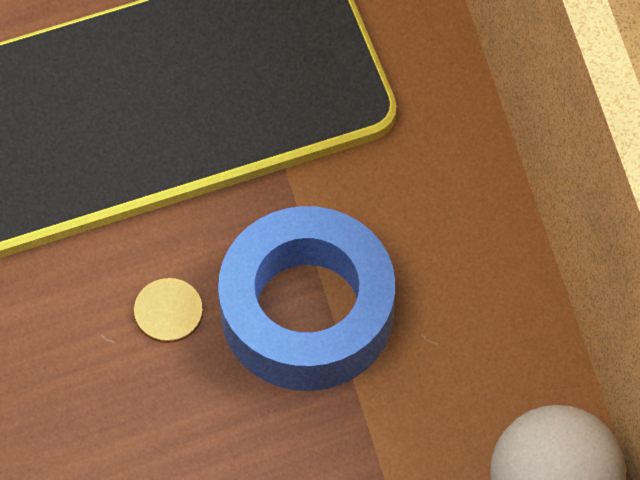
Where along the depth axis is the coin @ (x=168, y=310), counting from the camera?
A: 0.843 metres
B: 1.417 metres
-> A
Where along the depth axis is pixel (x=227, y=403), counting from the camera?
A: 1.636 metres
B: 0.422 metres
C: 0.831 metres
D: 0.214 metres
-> C
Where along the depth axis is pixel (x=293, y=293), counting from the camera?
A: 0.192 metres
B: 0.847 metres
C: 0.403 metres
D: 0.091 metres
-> B
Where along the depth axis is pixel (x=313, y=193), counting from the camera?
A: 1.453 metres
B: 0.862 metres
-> B
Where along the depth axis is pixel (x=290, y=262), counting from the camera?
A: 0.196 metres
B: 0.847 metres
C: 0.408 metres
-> B
